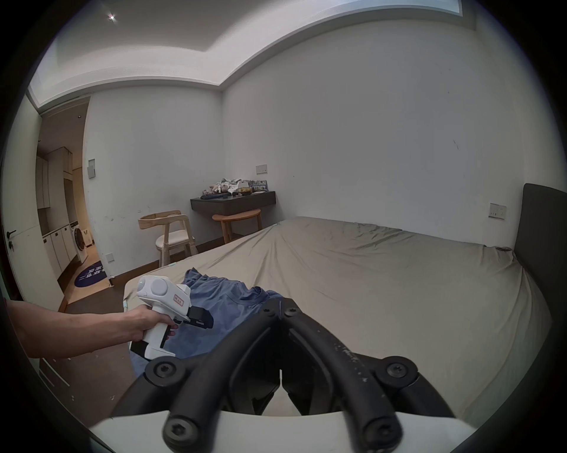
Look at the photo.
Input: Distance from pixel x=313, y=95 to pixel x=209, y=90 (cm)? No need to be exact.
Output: 170 cm
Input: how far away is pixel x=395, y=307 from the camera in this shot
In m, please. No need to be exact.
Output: 0.42 m
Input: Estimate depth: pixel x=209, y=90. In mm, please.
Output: 1749 mm
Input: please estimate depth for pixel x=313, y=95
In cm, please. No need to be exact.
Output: 115 cm
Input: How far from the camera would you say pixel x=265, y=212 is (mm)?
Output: 1919 mm
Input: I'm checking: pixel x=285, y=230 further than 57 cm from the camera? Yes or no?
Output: yes
